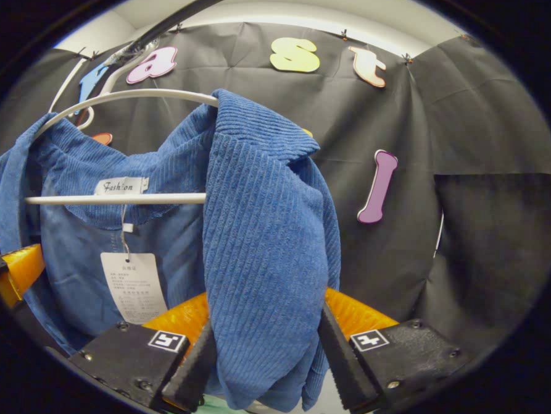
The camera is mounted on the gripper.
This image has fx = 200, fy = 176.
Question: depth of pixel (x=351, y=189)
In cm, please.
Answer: 61.3 cm

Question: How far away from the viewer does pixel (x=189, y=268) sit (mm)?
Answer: 130 mm

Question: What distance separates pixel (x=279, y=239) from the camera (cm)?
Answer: 8.8 cm

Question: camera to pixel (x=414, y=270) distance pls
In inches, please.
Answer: 27.3 in

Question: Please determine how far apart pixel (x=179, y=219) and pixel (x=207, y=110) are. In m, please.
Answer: 0.090 m

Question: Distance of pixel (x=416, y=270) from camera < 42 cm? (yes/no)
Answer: no

